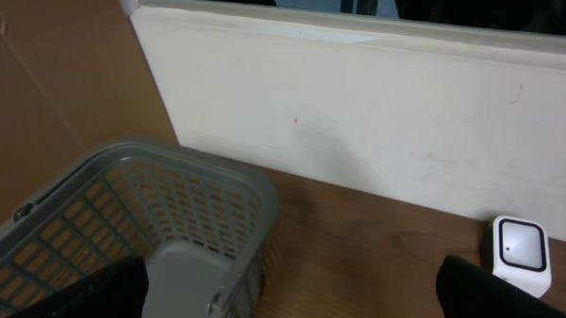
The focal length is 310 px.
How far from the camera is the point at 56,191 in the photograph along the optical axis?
1.345ft

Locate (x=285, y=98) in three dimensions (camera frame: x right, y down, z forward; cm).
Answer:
(0.6, -12.4, 62.5)

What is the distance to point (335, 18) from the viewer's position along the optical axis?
514 mm

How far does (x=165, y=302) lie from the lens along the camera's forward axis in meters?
0.552

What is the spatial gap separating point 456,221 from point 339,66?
0.428 metres

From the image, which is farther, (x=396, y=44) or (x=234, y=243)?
(x=234, y=243)

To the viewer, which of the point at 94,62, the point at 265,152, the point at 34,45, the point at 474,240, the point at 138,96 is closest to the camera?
the point at 34,45

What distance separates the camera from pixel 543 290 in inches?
19.78

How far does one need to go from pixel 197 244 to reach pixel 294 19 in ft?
1.493

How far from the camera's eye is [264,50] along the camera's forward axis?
567 millimetres

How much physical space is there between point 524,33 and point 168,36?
0.619 m

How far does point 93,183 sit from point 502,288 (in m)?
0.511

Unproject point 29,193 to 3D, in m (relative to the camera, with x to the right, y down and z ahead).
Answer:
(-0.421, 0.057, 0.511)

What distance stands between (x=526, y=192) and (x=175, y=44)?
2.459ft

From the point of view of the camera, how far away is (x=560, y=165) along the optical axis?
1.653 ft

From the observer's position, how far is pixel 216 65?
632mm

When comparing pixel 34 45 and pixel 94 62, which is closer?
pixel 34 45

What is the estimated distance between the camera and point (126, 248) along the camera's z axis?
1.767 feet

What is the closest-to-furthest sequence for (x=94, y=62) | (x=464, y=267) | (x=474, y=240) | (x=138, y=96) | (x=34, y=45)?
(x=464, y=267) < (x=34, y=45) < (x=94, y=62) < (x=474, y=240) < (x=138, y=96)

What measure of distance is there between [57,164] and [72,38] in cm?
21.9

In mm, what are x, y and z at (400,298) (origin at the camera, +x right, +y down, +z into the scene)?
(216, 256, 549)

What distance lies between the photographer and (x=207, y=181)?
44.5cm

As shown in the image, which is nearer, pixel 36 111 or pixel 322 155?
pixel 36 111
